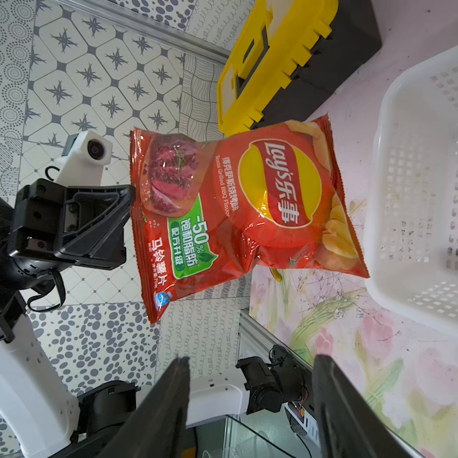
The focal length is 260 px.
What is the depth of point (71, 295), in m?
0.636
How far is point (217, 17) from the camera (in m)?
0.641
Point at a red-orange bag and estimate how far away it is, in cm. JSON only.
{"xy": [240, 201], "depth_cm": 22.2}
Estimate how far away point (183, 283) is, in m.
0.220
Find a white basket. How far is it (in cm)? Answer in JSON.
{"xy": [436, 280], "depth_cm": 33.4}
